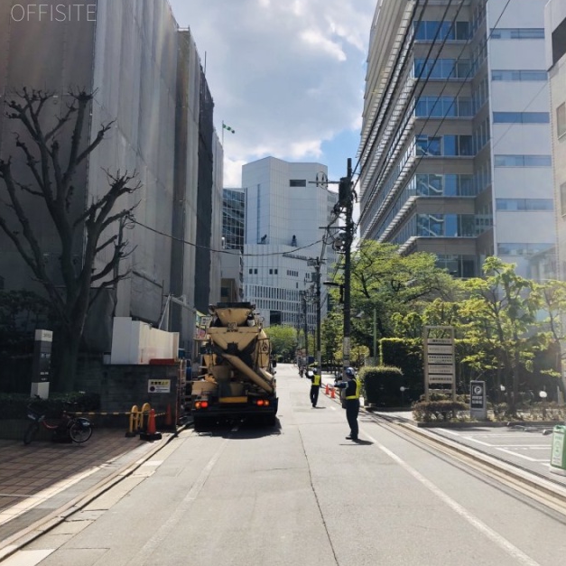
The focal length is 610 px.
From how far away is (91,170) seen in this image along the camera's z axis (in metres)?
22.6

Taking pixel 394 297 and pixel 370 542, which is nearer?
pixel 370 542

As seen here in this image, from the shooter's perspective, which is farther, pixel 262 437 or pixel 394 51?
pixel 394 51

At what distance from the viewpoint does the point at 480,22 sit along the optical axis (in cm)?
5544

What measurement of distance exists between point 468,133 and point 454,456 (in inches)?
2027

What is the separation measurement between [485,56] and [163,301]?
3964 cm

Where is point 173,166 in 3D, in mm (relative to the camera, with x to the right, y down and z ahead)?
(-6358, -6779, 35614)

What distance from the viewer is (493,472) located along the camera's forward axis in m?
11.1

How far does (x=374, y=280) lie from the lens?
37175 millimetres

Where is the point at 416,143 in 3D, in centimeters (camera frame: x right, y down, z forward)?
(1253, -1304, 5733)

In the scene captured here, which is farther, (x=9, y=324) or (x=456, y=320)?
(x=456, y=320)

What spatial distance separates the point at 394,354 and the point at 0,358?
16.1m

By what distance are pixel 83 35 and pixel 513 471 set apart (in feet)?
70.2

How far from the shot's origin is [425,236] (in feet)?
187

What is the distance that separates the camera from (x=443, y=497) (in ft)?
28.9

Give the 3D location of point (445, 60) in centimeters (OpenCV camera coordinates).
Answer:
(1587, -2178, 5967)

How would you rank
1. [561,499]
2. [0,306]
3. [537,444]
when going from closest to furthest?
[561,499]
[537,444]
[0,306]

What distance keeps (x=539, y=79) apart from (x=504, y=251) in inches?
629

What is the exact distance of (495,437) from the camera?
1592cm

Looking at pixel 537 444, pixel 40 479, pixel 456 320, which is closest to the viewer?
pixel 40 479

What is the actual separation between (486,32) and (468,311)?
42.0 meters

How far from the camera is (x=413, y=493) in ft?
29.9

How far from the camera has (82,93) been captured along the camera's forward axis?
18.0 m
